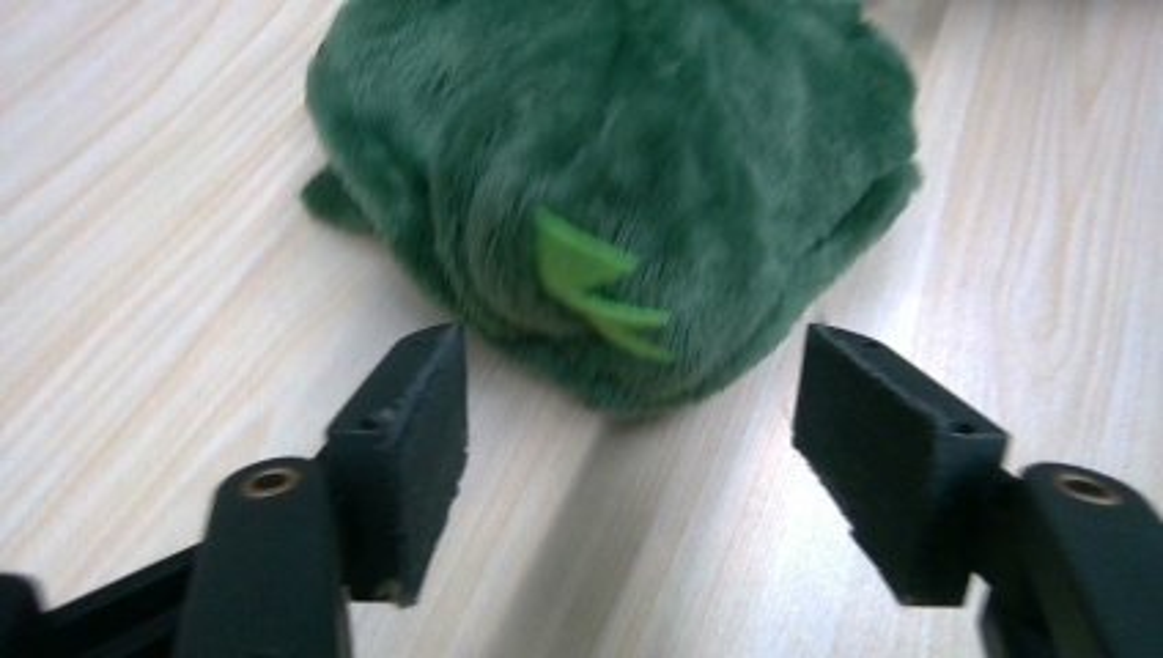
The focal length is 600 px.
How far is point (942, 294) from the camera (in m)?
0.180
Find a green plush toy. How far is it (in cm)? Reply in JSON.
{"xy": [624, 168], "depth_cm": 11.6}
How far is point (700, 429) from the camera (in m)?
0.160
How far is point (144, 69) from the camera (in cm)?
20.8
